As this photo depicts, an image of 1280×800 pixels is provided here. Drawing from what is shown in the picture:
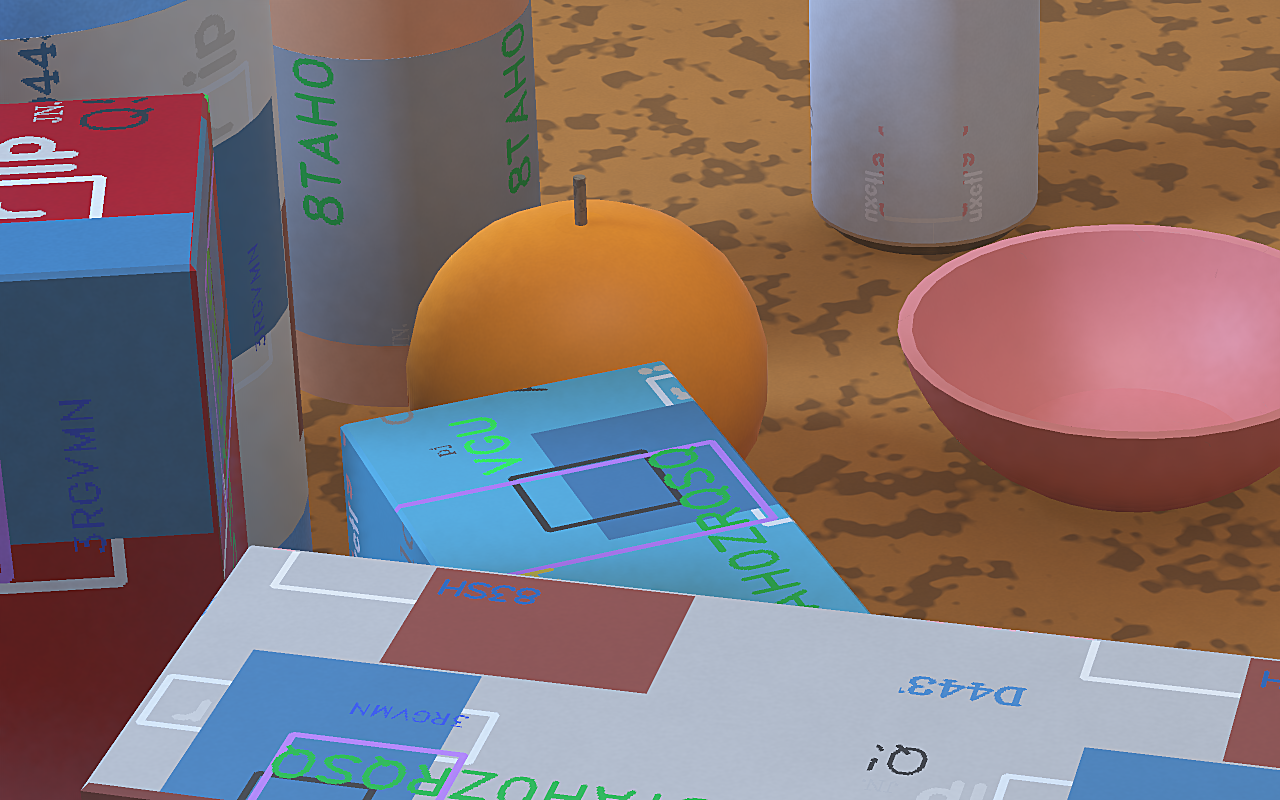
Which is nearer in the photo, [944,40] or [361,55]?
[361,55]

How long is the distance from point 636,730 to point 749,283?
0.46 m

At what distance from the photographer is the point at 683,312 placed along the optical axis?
0.84 meters

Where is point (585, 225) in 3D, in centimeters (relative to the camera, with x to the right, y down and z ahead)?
(-1.1, -3.5, 85.0)

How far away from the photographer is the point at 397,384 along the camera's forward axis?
92.6 cm

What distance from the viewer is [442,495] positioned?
2.418 feet

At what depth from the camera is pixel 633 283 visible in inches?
32.97

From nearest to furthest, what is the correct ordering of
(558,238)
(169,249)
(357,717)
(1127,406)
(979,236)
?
(357,717) → (169,249) → (558,238) → (1127,406) → (979,236)

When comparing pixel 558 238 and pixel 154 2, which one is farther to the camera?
pixel 558 238

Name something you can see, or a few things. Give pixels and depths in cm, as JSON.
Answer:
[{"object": "bowl", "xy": [1107, 362], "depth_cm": 92.0}]

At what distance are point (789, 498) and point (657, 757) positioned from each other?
14.85 inches

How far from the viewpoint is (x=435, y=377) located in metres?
0.85

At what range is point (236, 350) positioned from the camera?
77.0 cm

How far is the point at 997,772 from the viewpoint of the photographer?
507mm

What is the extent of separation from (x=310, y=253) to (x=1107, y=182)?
0.687 ft

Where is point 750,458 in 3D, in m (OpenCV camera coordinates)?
(0.023, 0.012, 0.903)

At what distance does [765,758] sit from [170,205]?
16.8 cm

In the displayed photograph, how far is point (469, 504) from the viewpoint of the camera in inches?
28.89
